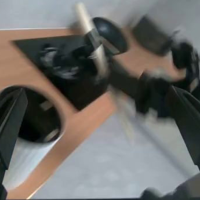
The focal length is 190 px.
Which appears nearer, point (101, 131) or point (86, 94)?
point (86, 94)

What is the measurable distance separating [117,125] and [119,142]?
0.640ft

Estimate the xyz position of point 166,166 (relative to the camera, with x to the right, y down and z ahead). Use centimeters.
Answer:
(76.9, 76.6, 222.9)

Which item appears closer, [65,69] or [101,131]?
[65,69]

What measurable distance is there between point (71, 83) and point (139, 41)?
101.5 centimetres

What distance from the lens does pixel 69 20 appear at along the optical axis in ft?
3.131

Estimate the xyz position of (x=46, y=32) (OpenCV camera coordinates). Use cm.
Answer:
(-24.7, -31.2, 84.5)

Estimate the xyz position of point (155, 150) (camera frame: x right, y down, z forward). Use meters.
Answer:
(0.647, 0.603, 2.271)

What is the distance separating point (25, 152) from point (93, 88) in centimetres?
50.8

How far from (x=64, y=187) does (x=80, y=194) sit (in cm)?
13.4

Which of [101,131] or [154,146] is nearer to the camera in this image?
[101,131]

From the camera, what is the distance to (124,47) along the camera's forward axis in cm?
101.5

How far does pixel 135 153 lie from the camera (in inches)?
80.89

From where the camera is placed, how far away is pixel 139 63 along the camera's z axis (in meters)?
1.328

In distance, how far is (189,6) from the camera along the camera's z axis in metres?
1.575

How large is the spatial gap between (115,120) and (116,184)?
67.3cm

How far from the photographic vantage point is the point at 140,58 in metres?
1.386

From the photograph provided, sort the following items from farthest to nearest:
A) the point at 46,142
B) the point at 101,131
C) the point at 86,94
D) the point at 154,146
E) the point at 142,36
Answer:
the point at 154,146, the point at 101,131, the point at 142,36, the point at 86,94, the point at 46,142

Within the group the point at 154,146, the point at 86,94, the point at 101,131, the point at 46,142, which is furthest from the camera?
the point at 154,146

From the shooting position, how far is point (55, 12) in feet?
2.732

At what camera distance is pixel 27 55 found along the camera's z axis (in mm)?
673

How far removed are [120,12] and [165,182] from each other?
178.4 cm

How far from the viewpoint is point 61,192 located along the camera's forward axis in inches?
51.79
